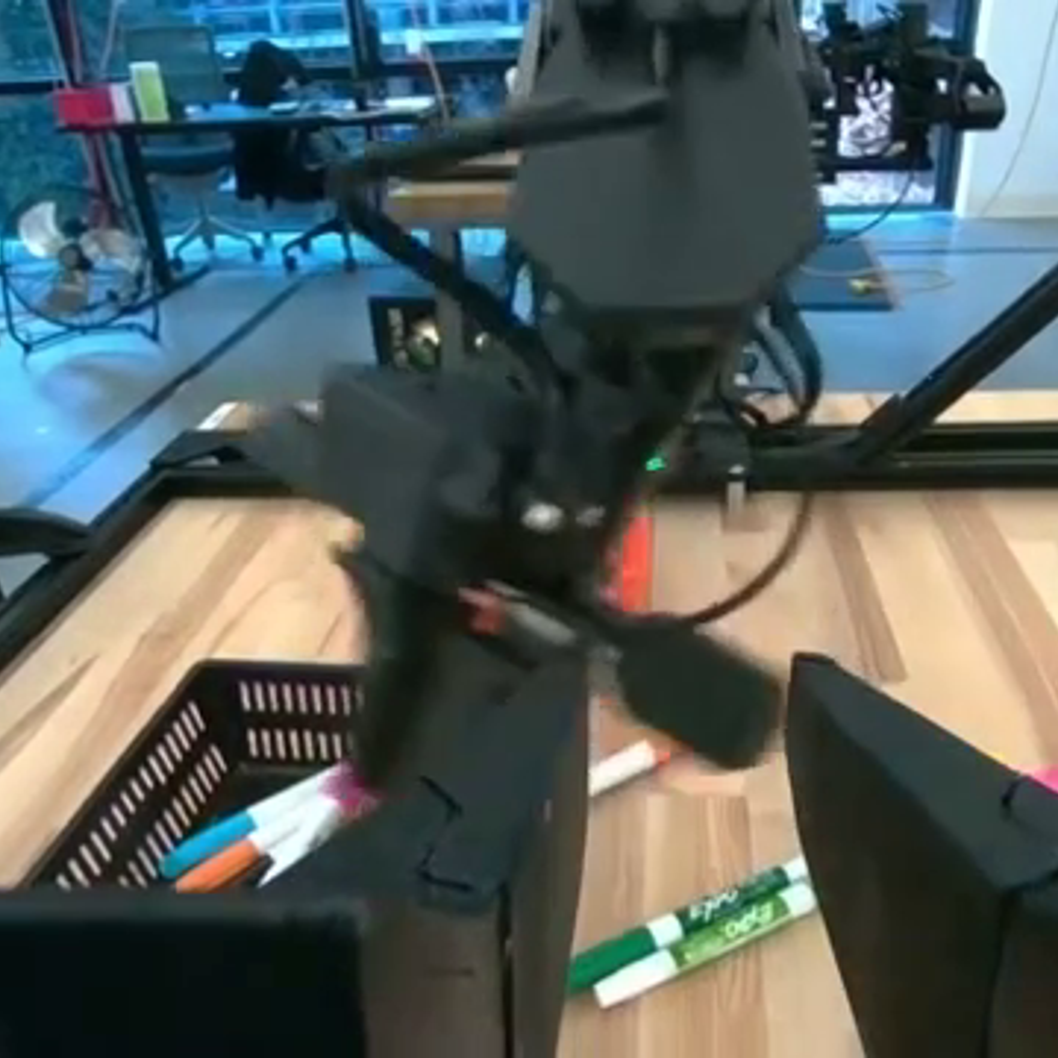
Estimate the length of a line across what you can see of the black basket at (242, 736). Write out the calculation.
True size ≈ 13.8 cm
Opposite edges: (30, 873), (337, 667)
Apparent size = √((337 - 30)² + (873 - 667)²) = 370 px
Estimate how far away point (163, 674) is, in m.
0.52
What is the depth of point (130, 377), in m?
3.47
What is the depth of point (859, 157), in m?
1.85
